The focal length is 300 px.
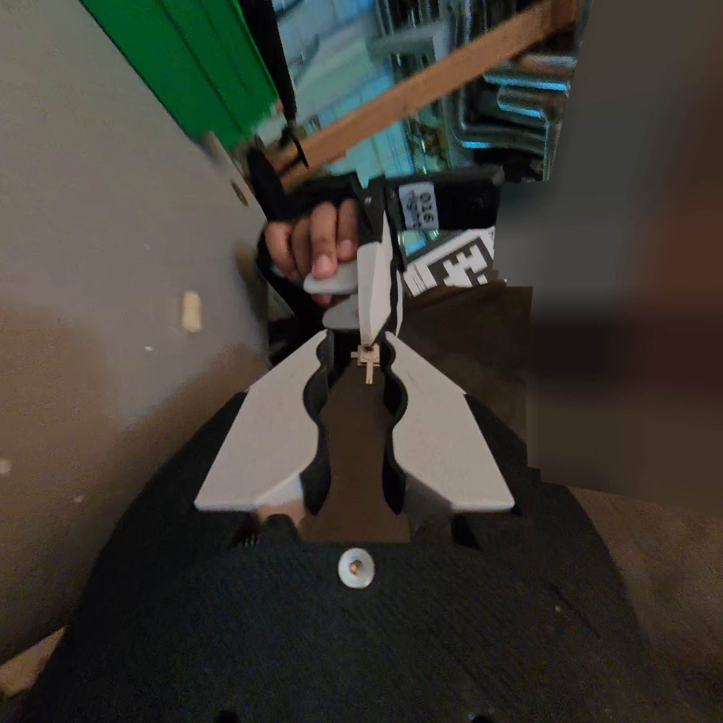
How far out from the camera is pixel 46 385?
3.87 inches

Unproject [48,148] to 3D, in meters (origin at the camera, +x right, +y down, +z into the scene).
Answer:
(-0.144, -0.098, 0.139)

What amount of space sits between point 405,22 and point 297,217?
6090 millimetres

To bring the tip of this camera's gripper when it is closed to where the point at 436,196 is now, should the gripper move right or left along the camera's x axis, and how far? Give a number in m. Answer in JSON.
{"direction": "right", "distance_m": 0.060}

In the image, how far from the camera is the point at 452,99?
3.334 metres

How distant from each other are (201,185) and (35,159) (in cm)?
18.1

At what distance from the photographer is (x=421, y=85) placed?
86.48 inches

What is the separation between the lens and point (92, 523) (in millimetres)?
94

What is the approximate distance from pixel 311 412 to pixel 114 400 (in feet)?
0.283

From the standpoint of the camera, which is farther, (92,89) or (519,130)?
(519,130)

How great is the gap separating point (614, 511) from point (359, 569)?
0.784 ft

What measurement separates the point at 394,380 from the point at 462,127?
14.104 ft

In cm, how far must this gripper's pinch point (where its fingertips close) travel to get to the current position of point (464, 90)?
420.4

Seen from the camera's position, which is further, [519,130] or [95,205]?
[519,130]

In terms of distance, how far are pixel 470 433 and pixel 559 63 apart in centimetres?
294.6

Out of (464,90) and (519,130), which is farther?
(464,90)

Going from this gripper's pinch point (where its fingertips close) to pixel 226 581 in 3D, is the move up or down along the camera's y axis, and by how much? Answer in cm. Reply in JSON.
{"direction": "down", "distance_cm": 5.0}

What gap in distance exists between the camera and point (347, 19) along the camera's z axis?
4.615 metres

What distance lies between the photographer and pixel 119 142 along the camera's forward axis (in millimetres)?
194

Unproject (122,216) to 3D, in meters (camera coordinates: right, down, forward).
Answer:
(-0.132, -0.080, 0.168)

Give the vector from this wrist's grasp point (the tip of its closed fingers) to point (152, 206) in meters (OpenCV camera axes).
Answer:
(-0.137, -0.087, 0.047)

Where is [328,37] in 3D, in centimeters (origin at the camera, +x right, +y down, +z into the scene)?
(-49.0, -486.4, 455.9)

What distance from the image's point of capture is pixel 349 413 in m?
0.297

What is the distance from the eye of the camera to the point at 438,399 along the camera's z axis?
0.092m

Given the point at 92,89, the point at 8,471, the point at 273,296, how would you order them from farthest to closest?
the point at 273,296, the point at 92,89, the point at 8,471

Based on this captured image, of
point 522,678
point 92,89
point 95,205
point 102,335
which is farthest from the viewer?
point 92,89

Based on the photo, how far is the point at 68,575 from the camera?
84 mm
